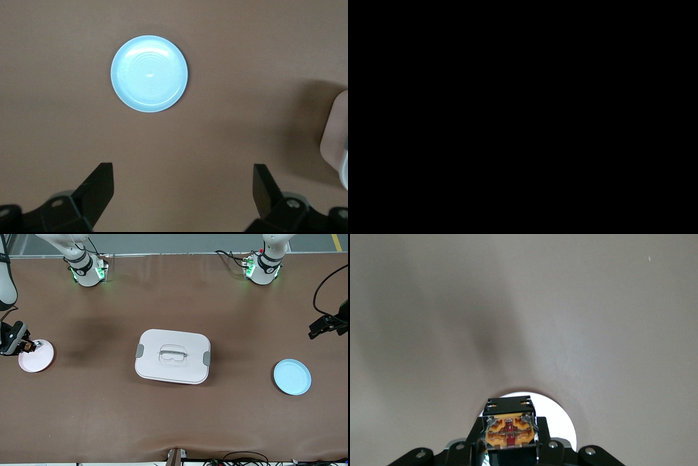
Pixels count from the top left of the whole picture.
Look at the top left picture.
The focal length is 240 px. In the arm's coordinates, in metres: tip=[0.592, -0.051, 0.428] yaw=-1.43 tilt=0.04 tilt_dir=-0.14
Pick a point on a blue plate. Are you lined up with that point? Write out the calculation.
Blue plate: pixel (150, 73)
Where the gripper would land: (192, 103)
Error right in the picture ≈ -0.102 m
Error up in the picture ≈ 0.076 m
Picture right, in the arm's axes = (cos(yaw), sin(yaw)) = (cos(-1.43), sin(-1.43)) = (0.140, -0.990)
Picture up, in the arm's axes = (-sin(yaw), cos(yaw)) = (0.990, 0.140)
Move = error right × picture right + error up × picture up = -0.102 × (0.140, -0.990) + 0.076 × (0.990, 0.140) = (0.061, 0.112) m
Goal = tip + move = (0.592, -0.051) + (0.061, 0.112) = (0.653, 0.061) m
Length of the move = √(0.061² + 0.112²) = 0.128 m
Lined up (within 0.02 m)? 0.128 ≥ 0.02, so no
